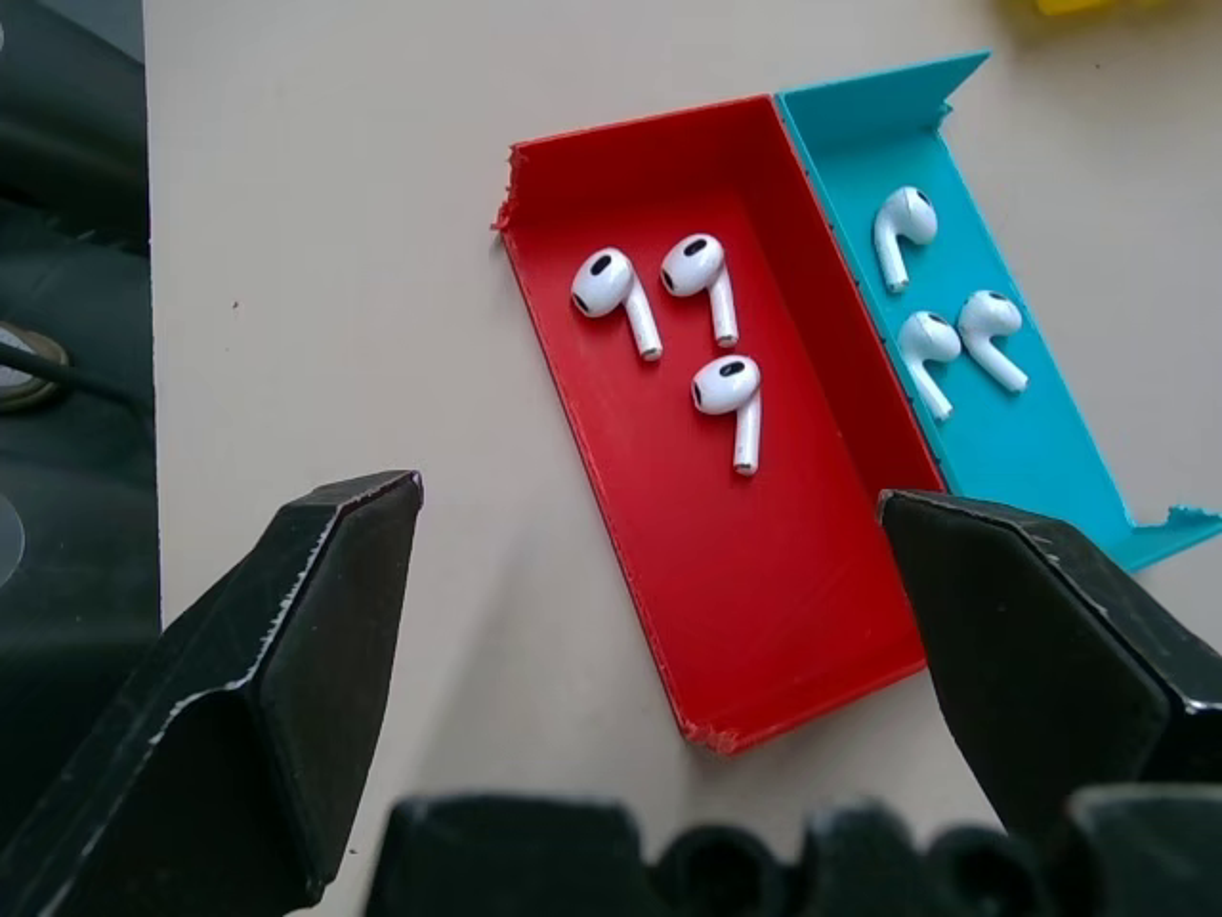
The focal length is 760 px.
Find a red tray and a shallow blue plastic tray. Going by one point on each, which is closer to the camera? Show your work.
Red tray: at (760, 577), depth ≈ 19.2 cm
Shallow blue plastic tray: at (1020, 449), depth ≈ 21.7 cm
Compare the depths: 19.2 < 21.7
Answer: red tray
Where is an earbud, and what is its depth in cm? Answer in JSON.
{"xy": [604, 281], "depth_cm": 19.5}
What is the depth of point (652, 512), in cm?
19.2
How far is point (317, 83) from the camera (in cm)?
21.4
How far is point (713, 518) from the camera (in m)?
0.195
